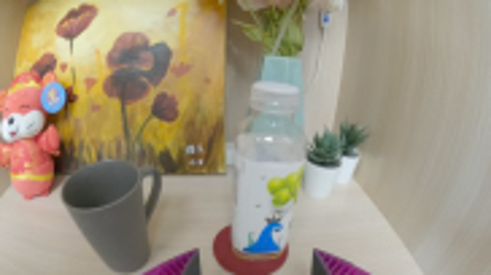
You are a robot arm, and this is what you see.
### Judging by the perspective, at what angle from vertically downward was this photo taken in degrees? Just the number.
67

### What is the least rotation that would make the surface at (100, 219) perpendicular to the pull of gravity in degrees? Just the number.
82

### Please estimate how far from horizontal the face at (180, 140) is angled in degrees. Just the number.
79

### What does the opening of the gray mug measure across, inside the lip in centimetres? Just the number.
8.4

